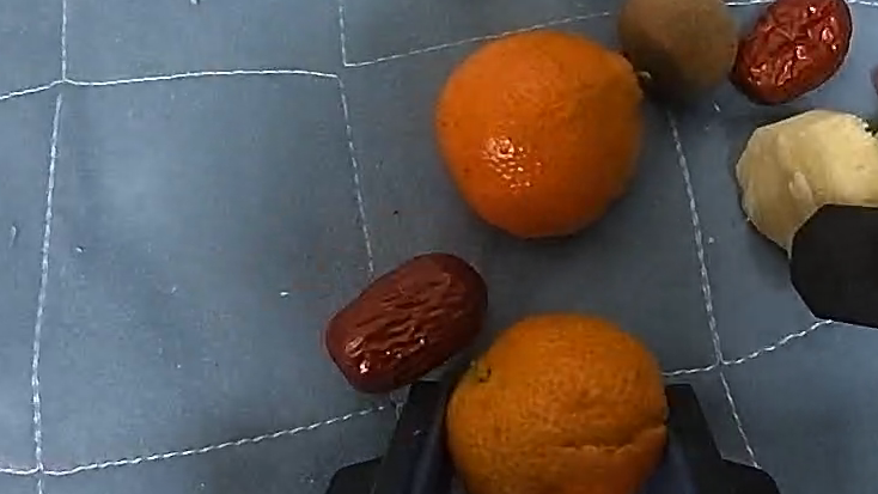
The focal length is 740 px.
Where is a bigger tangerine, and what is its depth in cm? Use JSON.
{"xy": [538, 132], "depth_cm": 11.0}
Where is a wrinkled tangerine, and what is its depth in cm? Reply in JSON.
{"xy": [559, 427], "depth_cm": 9.4}
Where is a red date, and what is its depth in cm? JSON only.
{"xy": [404, 323], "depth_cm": 10.9}
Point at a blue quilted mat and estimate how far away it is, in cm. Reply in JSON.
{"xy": [110, 169], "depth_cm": 11.8}
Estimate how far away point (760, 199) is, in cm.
12.6
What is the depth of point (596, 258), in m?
0.128
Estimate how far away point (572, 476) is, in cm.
9.4
